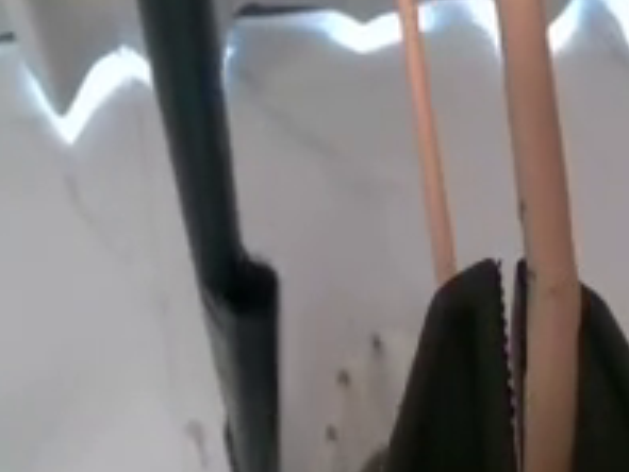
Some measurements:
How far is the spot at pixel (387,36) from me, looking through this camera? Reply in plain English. The spot at pixel (387,36) is at a depth of 55.2 in.
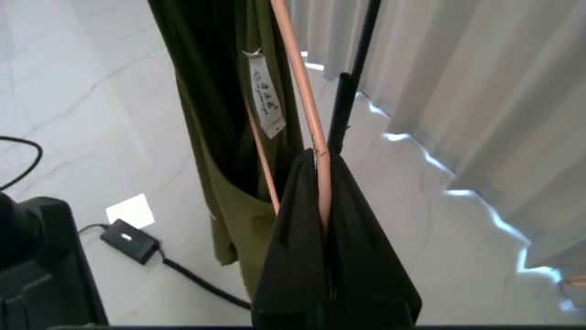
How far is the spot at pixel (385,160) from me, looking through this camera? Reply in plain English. The spot at pixel (385,160) is at a depth of 57.6 in.
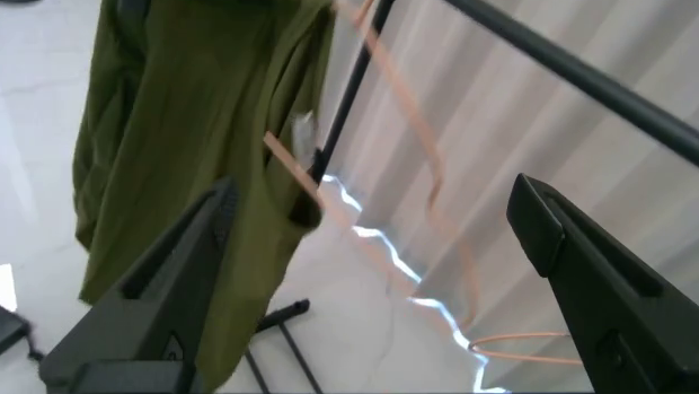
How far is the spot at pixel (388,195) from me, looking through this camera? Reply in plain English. The spot at pixel (388,195) is at a depth of 62.8 in.
